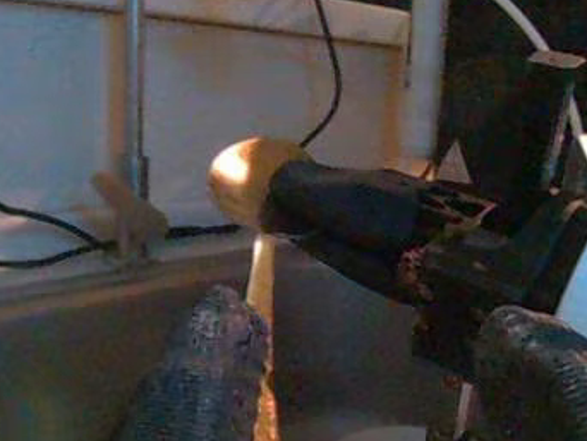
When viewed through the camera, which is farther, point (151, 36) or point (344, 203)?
point (151, 36)

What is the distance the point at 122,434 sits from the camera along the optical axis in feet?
0.219

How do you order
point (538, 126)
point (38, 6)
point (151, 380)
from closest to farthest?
1. point (151, 380)
2. point (538, 126)
3. point (38, 6)

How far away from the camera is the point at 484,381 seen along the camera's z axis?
0.097m

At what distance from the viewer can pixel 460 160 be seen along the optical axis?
2.274ft

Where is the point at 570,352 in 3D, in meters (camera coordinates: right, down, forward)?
(0.032, 0.015, 0.078)

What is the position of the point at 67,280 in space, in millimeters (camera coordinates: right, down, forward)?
(-170, 46, 519)

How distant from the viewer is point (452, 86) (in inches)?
27.56

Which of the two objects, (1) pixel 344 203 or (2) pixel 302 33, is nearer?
(1) pixel 344 203

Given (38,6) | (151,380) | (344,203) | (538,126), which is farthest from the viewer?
(38,6)

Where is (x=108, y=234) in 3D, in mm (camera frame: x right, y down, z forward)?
(-159, 13, 596)

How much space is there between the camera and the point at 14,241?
545mm

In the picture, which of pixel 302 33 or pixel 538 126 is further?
pixel 302 33

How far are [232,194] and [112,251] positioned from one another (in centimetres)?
37.8

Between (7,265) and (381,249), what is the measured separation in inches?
16.08

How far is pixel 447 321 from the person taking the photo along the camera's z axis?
0.602ft

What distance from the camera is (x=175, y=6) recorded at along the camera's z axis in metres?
0.593

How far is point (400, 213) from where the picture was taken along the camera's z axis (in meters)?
0.205

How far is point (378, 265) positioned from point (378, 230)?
0.011m

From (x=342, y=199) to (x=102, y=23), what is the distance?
1.405 feet

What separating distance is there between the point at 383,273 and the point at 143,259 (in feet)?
1.302

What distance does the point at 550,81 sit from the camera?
18.0 cm

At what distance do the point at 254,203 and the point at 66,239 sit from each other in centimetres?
38.4
